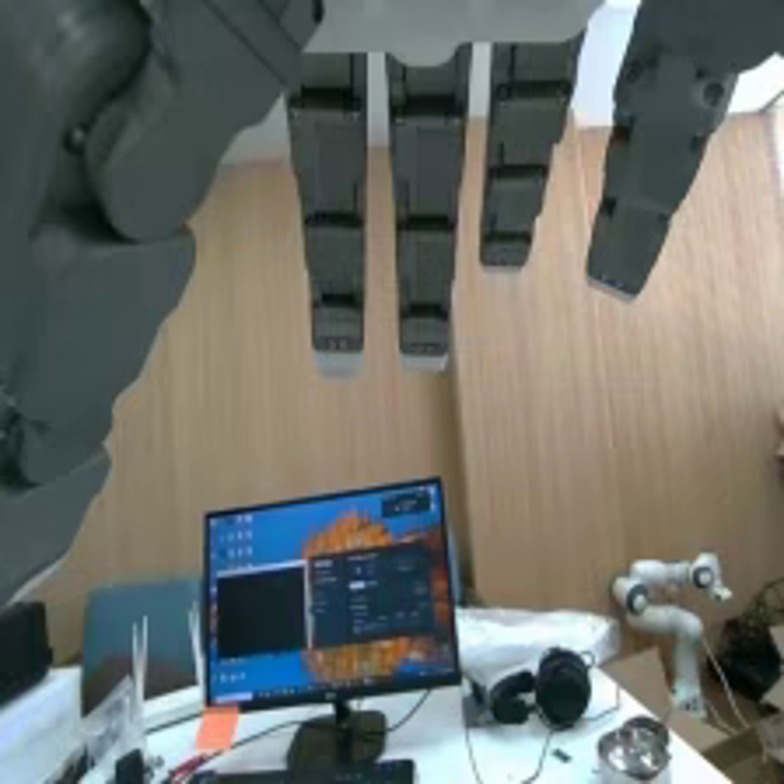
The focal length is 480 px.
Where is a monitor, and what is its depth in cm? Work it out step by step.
Position in the image: (341, 596)
Endpoints: (209, 628), (453, 607)
Size in pixels = sqrt((453 - 209)**2 + (628 - 607)**2) = 245 px
Physical size ~ 53.1 cm
Depth = focal length * physical size / size in pixels = 480 * 53.1 / 245 = 104.0 cm
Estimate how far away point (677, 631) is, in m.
2.33
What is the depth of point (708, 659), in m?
2.62
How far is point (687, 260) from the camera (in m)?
2.87
